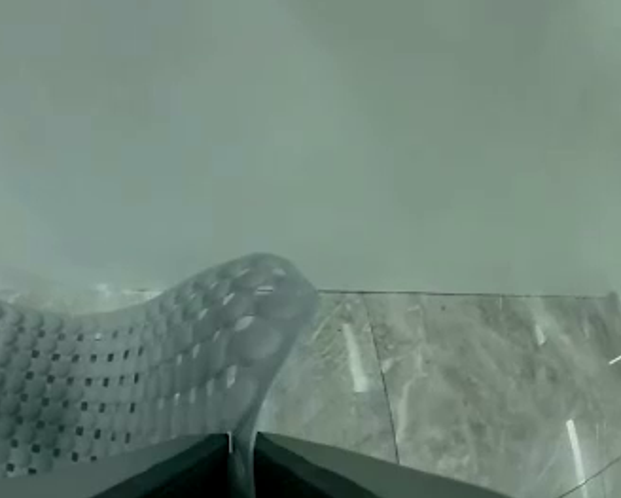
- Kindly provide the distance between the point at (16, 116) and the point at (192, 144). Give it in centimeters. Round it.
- 16 cm.
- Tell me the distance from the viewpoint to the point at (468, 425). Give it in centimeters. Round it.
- 32 cm.
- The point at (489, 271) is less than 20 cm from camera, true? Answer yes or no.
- No.
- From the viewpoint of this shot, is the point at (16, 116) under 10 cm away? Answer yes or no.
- No.
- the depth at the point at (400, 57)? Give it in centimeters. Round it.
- 20 cm.
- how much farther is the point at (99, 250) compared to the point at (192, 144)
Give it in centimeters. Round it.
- 6 cm.
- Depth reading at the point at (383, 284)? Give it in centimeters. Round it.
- 42 cm.
